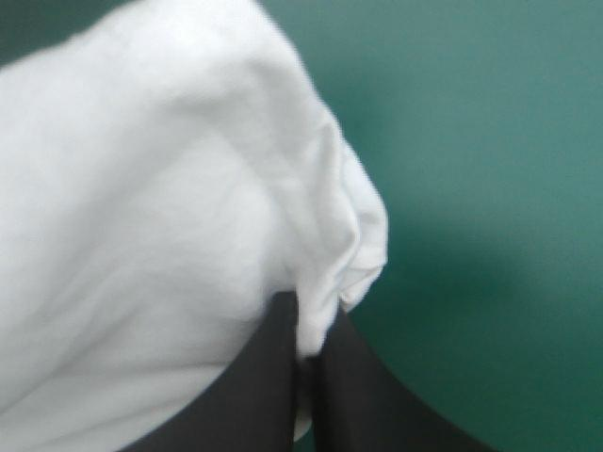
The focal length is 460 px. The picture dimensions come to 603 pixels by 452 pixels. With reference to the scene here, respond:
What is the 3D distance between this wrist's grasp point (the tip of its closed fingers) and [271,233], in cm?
2.7

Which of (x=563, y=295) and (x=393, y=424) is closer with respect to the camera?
(x=393, y=424)

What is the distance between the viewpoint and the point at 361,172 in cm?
11.1

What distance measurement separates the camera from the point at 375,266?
0.380ft

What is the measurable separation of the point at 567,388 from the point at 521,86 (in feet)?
0.267

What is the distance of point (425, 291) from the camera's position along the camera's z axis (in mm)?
121

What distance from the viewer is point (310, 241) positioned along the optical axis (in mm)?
114

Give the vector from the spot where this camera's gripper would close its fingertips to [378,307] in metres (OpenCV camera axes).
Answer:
(0.019, -0.005, 0.000)

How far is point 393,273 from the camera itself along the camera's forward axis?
0.120m

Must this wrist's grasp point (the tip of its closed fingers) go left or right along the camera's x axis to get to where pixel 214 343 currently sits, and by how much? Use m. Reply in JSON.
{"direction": "left", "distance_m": 0.025}

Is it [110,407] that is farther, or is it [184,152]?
[110,407]

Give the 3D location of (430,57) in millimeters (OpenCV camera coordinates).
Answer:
(30, -34, 108)

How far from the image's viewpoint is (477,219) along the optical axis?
116 mm

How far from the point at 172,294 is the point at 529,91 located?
10.0 centimetres

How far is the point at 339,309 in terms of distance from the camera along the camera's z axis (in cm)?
10.8

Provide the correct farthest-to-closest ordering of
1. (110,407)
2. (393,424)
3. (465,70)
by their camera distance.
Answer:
(110,407)
(465,70)
(393,424)

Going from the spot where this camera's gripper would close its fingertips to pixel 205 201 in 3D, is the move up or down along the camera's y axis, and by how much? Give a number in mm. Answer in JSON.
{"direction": "up", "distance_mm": 33}

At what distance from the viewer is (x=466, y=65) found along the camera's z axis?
0.108 metres

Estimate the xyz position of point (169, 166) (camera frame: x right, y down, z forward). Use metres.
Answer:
(-0.031, -0.009, 0.110)

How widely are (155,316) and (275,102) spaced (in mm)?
65

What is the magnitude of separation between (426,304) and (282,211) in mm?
45

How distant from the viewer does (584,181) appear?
0.112m

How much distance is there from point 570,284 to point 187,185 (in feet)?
0.324

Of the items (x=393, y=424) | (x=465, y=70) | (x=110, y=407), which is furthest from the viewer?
(x=110, y=407)

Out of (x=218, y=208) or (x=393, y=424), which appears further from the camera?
(x=218, y=208)

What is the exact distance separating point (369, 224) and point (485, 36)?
50 mm

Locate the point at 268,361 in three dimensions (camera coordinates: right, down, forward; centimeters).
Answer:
(-0.6, 2.9, 8.5)
